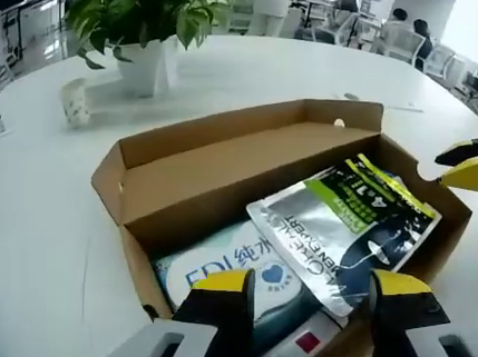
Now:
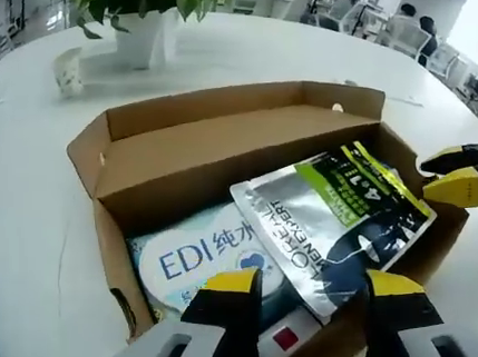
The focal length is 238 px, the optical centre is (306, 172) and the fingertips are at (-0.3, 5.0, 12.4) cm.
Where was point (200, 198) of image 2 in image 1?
[218, 218]
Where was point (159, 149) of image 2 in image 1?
[176, 175]
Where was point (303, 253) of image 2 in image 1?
[318, 261]
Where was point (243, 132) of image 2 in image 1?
[253, 154]
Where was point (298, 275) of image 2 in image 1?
[315, 282]
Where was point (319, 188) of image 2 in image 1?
[328, 201]
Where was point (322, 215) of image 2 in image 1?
[333, 225]
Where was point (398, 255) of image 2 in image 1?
[406, 256]
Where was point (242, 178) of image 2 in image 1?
[257, 197]
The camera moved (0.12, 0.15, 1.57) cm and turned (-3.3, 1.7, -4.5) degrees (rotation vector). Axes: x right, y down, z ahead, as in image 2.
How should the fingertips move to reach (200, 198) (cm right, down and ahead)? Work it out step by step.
Same point in image 1: (218, 218)
Lens distortion: small
Without the rotation = (218, 218) rotated by (3.3, -1.7, 4.5) degrees = (208, 197)
Parallax in x = 208 − 200 = 8 px, too small to triangulate
Estimated depth ≈ 17.0 cm
Right of the camera ≈ -8.3 cm
Down from the camera ≈ 2.0 cm
Offset = (right, down, depth) − fingertips = (-8.3, 2.0, 17.0) − (-0.3, 5.0, 12.4) = (-8.0, -3.0, 4.6) cm
If I closed now, would that point be between the fingertips? no
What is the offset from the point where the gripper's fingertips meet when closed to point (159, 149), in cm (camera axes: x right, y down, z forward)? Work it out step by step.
Same point in image 1: (176, 175)
Lens distortion: too large to triangulate
Estimated depth ≈ 18.3 cm
Right of the camera ≈ -13.2 cm
Down from the camera ≈ -2.1 cm
Offset = (right, down, depth) − fingertips = (-13.2, -2.1, 18.3) − (-0.3, 5.0, 12.4) = (-12.9, -7.1, 5.9) cm
If I closed now, would that point be between the fingertips? no
